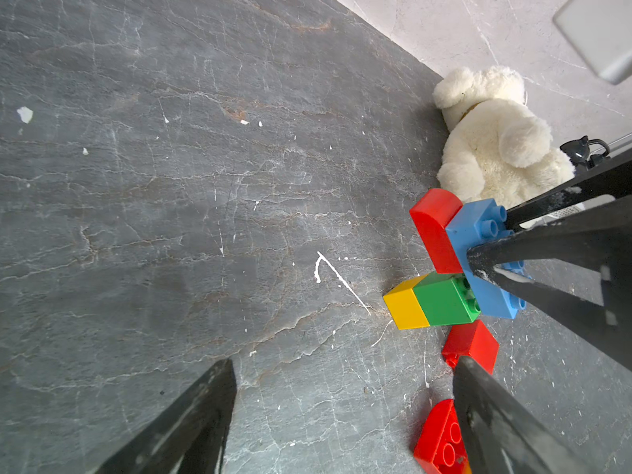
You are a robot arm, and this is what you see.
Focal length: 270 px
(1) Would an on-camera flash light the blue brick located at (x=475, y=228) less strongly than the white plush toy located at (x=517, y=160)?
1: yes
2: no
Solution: 2
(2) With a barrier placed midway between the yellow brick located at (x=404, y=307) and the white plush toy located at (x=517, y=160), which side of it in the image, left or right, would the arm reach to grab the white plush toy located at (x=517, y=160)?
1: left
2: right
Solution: 2
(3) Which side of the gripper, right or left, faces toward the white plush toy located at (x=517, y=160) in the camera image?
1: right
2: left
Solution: 1
